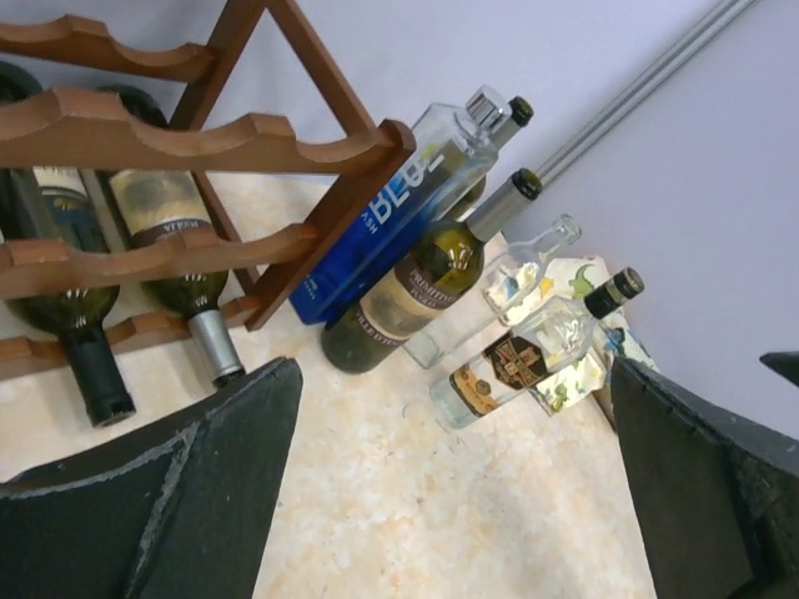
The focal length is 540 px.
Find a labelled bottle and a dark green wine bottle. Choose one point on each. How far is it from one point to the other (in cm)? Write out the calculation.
Labelled bottle: pixel (155, 202), depth ≈ 45.6 cm
Dark green wine bottle: pixel (435, 273), depth ≈ 48.8 cm
Gap across the image ≈ 24.4 cm
Depth gap = 48.8 − 45.6 = 3.2 cm
Distance = √(gap across the image² + depth gap²) = √(24.4² + 3.2²) = 24.6 cm
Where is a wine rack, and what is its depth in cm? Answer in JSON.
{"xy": [23, 134], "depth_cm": 22.1}
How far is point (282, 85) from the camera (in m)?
0.609
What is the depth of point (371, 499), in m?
0.524
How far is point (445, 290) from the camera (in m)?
0.495
